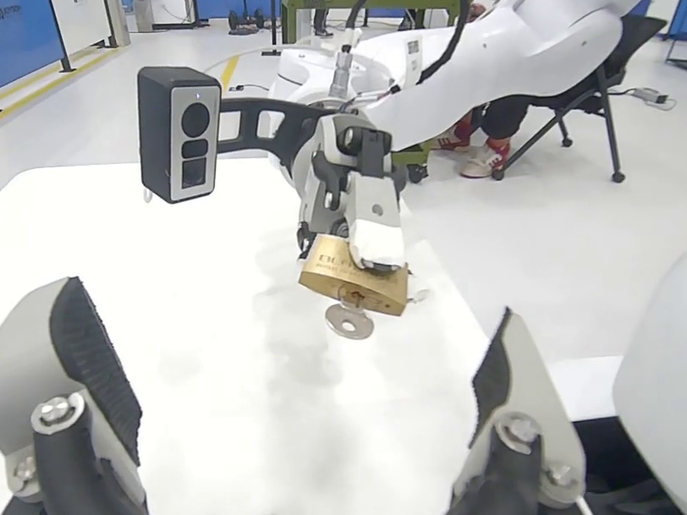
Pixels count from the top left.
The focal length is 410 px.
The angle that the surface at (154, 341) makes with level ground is 0°.
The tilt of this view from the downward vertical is 55°.
